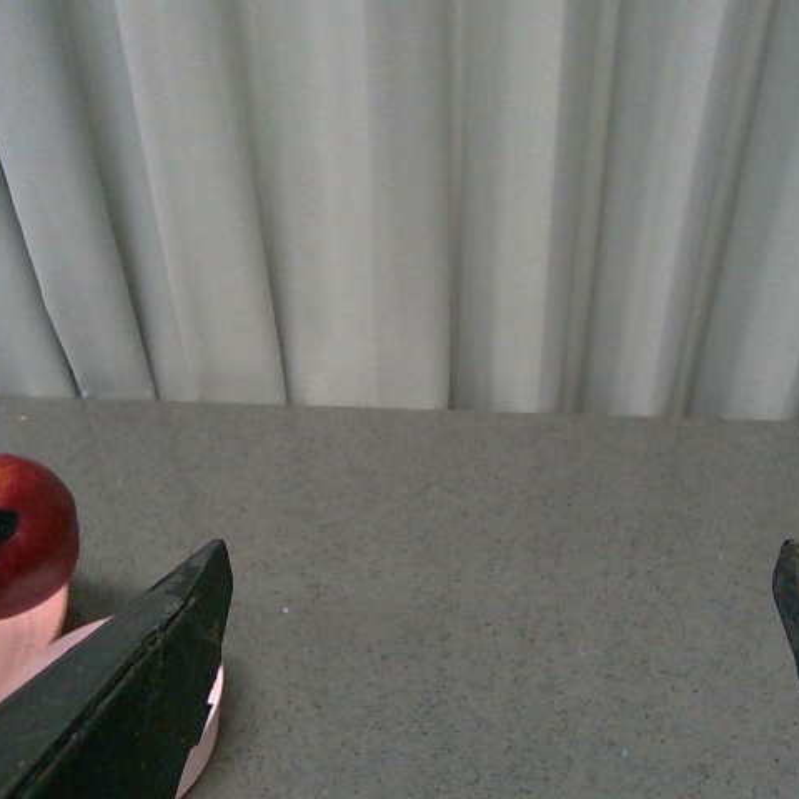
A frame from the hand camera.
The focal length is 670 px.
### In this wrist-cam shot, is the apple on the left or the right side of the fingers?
Left, judging by the image.

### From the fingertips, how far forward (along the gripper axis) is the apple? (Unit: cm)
Something like 13 cm.

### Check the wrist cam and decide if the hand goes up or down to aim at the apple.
That's a move down.

